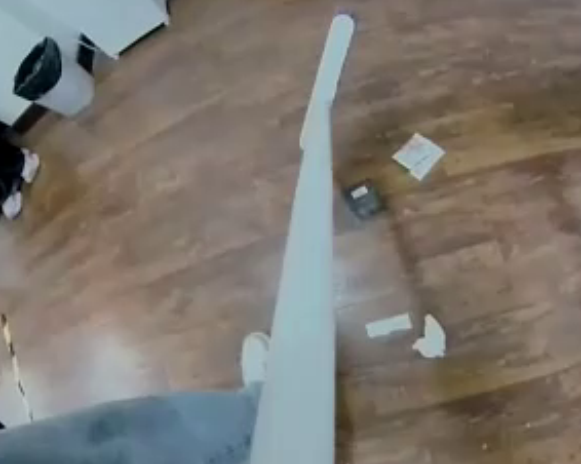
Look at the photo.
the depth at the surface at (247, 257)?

32.2 inches

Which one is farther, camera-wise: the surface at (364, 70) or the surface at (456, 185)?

The surface at (364, 70)

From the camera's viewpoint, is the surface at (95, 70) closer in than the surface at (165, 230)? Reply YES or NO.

NO

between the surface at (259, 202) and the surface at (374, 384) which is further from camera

The surface at (259, 202)

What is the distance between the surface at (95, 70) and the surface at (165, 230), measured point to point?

41.2 inches

